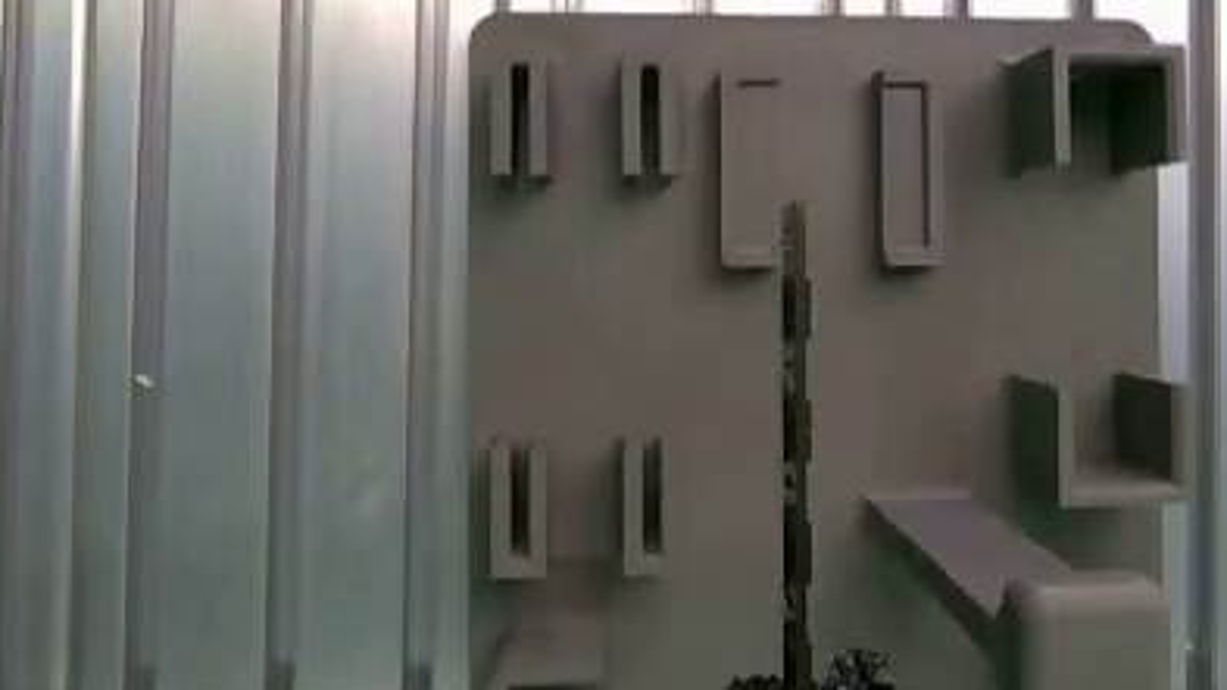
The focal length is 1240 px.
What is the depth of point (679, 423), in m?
0.36
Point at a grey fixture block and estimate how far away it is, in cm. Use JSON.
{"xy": [988, 388], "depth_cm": 36.9}
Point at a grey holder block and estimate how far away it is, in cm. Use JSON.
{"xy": [1119, 457], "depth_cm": 36.7}
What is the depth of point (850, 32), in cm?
36.9
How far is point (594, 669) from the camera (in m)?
0.32
